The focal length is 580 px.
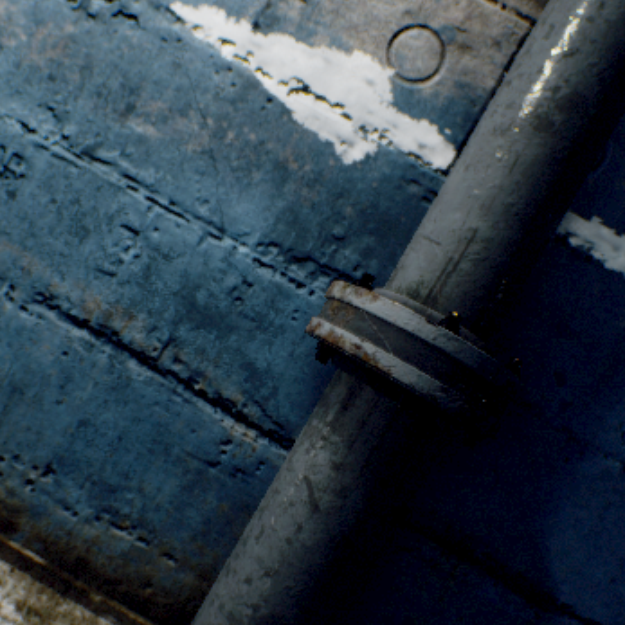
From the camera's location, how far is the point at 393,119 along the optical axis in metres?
1.19

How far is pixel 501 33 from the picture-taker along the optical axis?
1.20 m

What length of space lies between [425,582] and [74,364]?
0.84 metres

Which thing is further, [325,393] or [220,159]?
[220,159]

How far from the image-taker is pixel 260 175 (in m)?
1.19

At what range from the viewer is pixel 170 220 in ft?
3.90

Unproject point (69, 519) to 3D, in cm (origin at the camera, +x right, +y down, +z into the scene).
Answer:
(-50, 43, 115)

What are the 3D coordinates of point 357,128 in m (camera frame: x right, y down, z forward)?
(0.09, -0.36, 1.20)

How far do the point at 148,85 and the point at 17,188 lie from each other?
0.34 m

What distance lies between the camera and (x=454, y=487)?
113cm

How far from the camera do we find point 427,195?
3.87ft

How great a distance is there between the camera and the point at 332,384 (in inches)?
40.9

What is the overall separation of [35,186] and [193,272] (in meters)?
0.37

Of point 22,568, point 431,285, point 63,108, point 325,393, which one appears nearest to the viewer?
point 431,285

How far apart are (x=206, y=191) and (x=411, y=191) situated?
0.41 m

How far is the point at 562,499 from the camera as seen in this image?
1.13m

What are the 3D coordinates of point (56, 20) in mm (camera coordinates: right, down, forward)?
(-518, -583, 1227)

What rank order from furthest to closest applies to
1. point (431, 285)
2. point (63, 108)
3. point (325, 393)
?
point (63, 108) → point (325, 393) → point (431, 285)

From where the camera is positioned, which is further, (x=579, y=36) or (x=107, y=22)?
(x=107, y=22)

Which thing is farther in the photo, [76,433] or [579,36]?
[76,433]

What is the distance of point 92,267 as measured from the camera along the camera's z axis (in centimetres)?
119

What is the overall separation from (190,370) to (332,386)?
0.31 metres

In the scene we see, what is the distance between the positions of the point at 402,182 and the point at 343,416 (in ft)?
1.64
